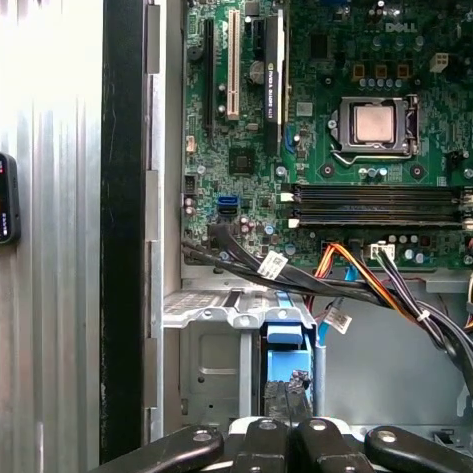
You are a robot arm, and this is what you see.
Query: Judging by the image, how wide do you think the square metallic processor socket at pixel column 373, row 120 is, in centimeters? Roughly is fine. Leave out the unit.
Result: 3
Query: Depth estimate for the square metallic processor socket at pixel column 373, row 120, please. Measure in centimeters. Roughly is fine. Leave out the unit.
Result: 32
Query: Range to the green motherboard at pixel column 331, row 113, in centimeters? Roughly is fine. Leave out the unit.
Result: 33
